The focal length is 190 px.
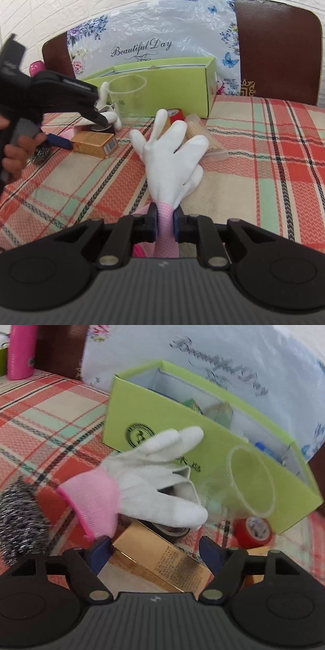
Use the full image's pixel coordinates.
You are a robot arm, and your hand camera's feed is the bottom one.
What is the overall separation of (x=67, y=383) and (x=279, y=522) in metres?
0.420

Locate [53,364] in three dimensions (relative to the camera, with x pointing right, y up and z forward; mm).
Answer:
(-231, 270, 301)

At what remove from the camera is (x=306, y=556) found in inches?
9.55

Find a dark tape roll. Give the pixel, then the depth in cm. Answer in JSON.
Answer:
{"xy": [170, 531], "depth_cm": 16.6}

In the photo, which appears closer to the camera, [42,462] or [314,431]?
[42,462]

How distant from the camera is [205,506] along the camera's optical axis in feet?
0.599

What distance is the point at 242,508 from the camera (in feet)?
0.455

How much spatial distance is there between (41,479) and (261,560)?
7.72 inches

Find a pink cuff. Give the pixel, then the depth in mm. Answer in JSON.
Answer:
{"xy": [97, 500], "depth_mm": 156}

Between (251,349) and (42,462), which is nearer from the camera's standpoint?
(42,462)

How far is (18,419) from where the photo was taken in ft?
0.640

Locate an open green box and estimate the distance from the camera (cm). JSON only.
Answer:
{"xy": [209, 432], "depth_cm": 16.8}

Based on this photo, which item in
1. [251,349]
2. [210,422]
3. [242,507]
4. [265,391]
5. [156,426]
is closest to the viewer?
[242,507]

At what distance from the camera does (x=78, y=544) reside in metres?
0.146

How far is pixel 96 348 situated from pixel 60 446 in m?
0.217

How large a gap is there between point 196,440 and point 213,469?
4.3cm

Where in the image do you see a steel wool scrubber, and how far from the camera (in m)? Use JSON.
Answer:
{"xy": [21, 522], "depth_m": 0.105}

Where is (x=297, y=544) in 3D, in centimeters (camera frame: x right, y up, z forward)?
(22.6, -9.2, 24.9)

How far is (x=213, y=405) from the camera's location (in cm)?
29.1

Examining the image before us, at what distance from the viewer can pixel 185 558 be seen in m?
0.148

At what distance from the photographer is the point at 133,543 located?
0.142m

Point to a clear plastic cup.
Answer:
(248,483)

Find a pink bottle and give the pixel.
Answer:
[21, 347]
